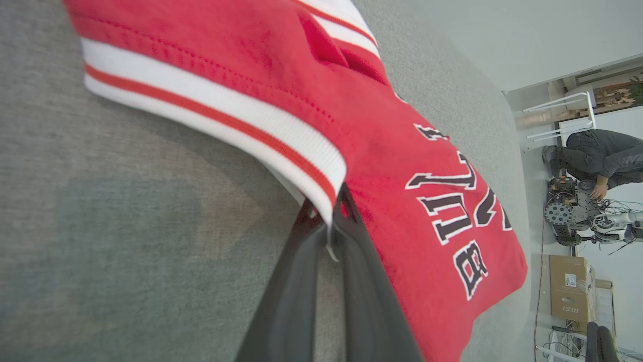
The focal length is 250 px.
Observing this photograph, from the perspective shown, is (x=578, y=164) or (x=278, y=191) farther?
(x=578, y=164)

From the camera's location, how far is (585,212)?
7.200 ft

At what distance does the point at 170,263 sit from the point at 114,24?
0.286ft

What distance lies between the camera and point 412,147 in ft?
0.410

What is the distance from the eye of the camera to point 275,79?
9.7cm

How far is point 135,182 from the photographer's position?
0.296 feet

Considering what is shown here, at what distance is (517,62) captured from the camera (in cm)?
75.8

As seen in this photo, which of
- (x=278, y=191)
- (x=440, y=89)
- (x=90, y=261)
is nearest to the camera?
(x=90, y=261)

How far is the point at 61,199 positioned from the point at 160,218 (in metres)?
0.030

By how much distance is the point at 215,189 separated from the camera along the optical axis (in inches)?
4.24

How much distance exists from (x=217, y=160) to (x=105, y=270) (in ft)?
0.183

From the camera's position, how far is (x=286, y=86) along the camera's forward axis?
0.097 meters

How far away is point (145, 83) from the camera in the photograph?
86 mm

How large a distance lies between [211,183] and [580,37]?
1.009 m

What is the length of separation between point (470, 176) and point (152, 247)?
18.3cm

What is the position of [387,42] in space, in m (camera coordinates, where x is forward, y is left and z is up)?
(0.219, -0.060, 0.117)

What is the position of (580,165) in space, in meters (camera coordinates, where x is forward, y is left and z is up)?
(2.275, -2.528, 0.073)

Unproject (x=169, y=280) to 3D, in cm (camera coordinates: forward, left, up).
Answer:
(9.3, 5.9, -4.1)

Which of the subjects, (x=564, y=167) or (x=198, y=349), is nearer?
(x=198, y=349)

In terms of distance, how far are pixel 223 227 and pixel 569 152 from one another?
3.353m

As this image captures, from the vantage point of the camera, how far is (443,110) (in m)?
0.269

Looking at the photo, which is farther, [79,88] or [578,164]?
[578,164]

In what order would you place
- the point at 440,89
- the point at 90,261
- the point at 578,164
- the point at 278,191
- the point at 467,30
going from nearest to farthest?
the point at 90,261 → the point at 278,191 → the point at 440,89 → the point at 467,30 → the point at 578,164
